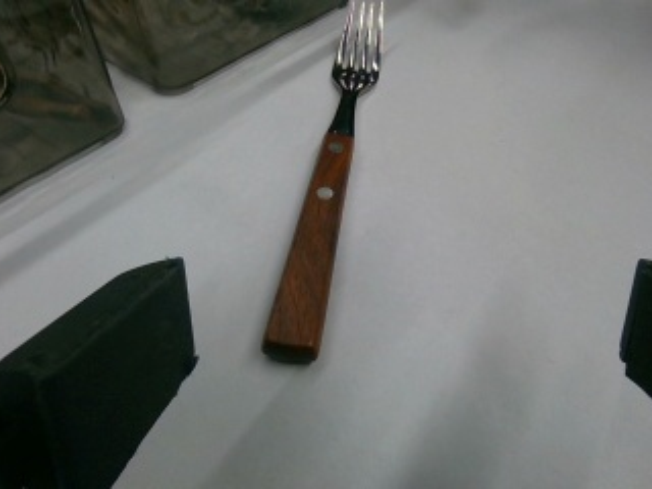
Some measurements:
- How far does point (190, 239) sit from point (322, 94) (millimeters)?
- 104 millimeters
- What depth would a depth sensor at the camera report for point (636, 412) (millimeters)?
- 125 millimeters
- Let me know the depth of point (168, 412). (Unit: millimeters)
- 122 millimeters
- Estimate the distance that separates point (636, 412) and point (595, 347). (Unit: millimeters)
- 22 millimeters
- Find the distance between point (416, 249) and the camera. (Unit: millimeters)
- 161 millimeters
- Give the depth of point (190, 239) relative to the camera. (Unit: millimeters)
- 160 millimeters
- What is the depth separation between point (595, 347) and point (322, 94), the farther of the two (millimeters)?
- 81 millimeters
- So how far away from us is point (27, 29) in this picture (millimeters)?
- 145 millimeters
